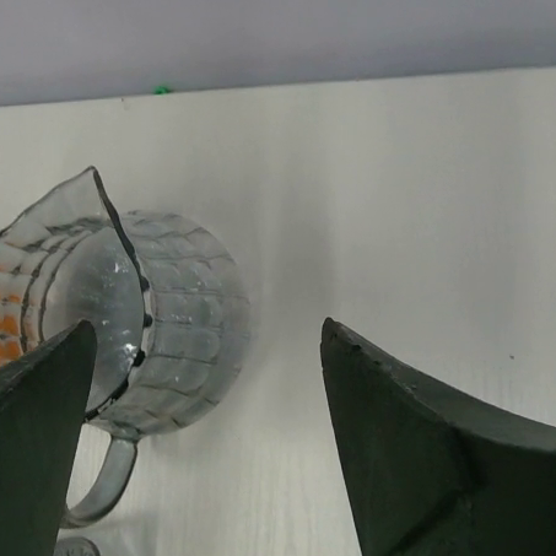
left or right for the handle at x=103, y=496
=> left
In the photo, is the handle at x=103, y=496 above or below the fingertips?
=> below
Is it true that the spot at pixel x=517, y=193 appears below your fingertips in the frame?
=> no
